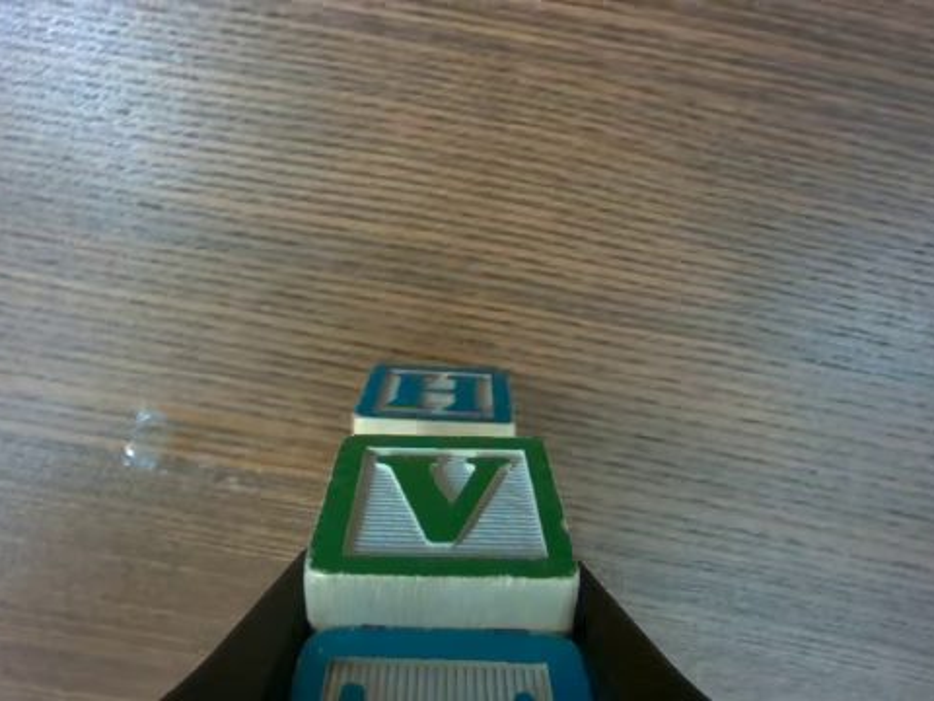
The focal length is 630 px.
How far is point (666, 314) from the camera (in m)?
0.138
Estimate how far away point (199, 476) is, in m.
0.153
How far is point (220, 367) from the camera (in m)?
0.144
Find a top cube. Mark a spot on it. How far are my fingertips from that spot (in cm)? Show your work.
Where the fingertips would meet: at (440, 581), depth ≈ 9.5 cm
Top cube: at (423, 400), depth ≈ 11.3 cm
Ahead = object depth − fingertip depth = 11.3 − 9.5 = 1.8 cm
Right of the fingertips ≈ -0.3 cm
Down from the fingertips ≈ -2.6 cm
Straight-line distance = √(ahead² + right² + down²) = √(1.8² + (-0.3)² + (-2.6)²) = 3.2 cm
